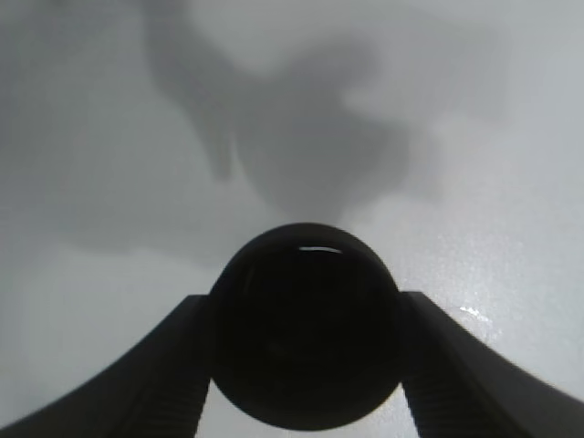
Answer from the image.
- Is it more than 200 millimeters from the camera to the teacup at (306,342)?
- no
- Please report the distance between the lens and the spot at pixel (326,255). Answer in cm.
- Around 12.1 centimeters.
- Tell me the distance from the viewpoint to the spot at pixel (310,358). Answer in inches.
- About 4.9 inches.
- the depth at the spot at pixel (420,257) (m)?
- Looks like 0.188 meters.
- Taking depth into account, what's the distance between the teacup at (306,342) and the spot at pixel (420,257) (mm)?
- Estimated: 81 millimeters.
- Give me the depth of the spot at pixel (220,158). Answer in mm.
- About 184 millimeters.
